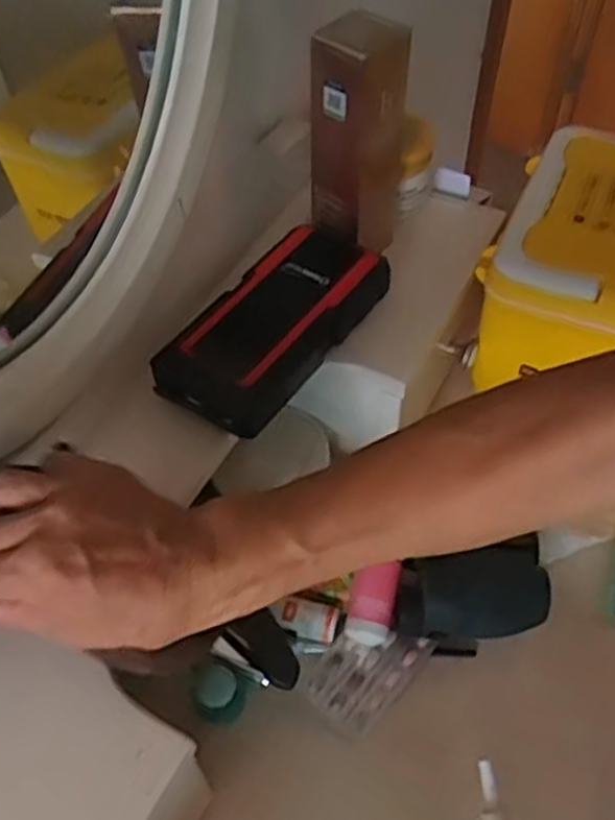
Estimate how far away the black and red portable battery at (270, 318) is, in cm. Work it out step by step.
Edge pixels: (354, 244), (188, 409)
True span ≈ 16.4 cm
Span in the image = √((354 − 188)² + (409 − 244)²) = 234 px
Focal length ≈ 770 px
Depth = focal length × true span ÷ span in the image = 770 × 16.4 ÷ 234 = 54.0 cm
